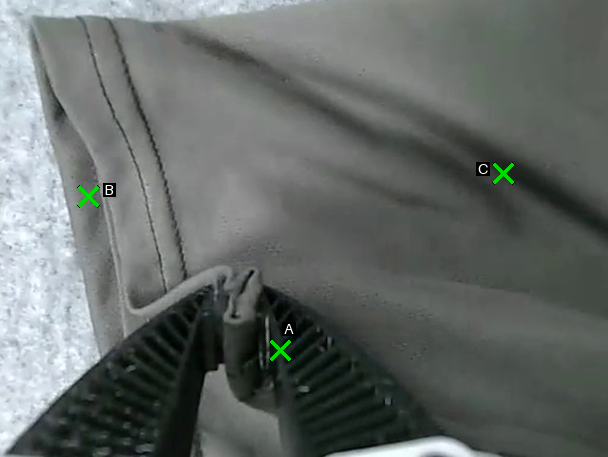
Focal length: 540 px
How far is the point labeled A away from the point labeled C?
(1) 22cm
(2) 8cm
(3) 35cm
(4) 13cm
(2)
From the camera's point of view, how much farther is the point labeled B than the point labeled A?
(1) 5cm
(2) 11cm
(1)
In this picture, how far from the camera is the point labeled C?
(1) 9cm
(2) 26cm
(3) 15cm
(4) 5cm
(3)
